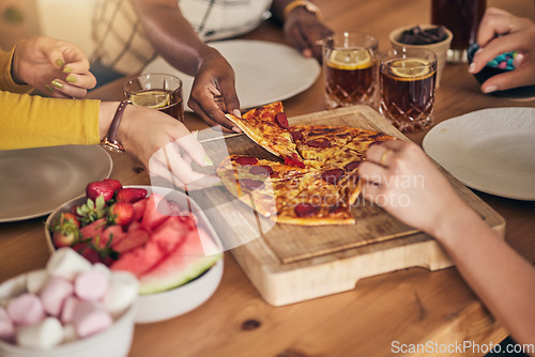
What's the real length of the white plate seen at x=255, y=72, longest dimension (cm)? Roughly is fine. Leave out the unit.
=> 31
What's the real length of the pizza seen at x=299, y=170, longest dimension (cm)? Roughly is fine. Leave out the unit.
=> 24
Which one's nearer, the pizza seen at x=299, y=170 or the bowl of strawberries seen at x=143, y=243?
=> bowl of strawberries
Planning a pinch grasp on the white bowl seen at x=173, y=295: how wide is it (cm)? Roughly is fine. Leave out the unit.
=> 18
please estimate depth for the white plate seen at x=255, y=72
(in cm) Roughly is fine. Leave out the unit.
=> 151
